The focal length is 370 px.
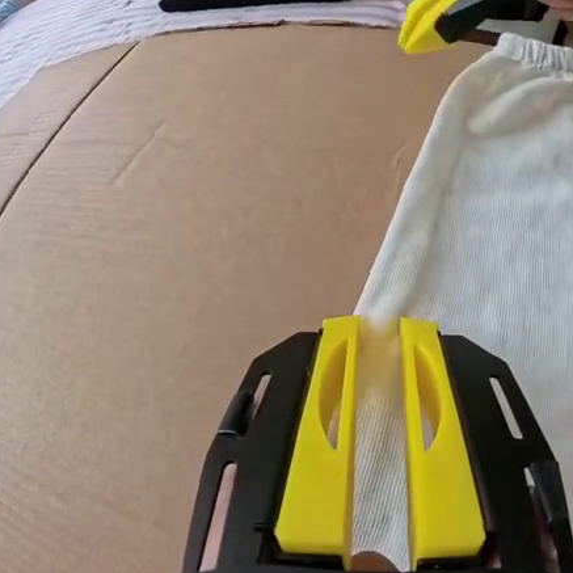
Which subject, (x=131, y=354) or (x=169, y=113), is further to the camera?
(x=169, y=113)

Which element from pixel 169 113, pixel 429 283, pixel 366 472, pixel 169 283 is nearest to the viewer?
pixel 366 472

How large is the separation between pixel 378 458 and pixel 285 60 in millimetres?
485

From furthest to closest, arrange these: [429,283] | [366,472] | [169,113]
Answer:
[169,113], [429,283], [366,472]

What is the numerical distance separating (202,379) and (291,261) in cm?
11.3

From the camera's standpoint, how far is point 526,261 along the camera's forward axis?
0.819 feet

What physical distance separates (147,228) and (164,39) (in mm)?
454

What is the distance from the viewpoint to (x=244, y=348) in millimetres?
269

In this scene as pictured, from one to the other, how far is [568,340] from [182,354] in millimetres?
289

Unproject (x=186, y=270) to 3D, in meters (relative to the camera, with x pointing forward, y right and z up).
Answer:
(0.313, -0.085, 0.014)

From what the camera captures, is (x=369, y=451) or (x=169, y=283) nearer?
(x=369, y=451)

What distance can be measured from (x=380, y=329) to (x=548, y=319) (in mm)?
130

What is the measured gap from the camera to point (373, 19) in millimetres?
506

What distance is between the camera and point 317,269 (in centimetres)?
28.9

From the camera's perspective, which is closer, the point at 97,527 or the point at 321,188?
the point at 97,527

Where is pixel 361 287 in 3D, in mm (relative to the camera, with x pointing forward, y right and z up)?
(274, 56, -1)

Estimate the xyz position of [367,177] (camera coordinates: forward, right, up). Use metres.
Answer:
(0.328, 0.071, 0.101)

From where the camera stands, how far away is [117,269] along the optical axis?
33.1cm

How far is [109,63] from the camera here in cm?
57.9

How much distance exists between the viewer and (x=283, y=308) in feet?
0.913

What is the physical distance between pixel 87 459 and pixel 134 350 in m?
0.093

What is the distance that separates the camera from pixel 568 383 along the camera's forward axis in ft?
0.656

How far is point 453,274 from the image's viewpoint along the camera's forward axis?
255 millimetres
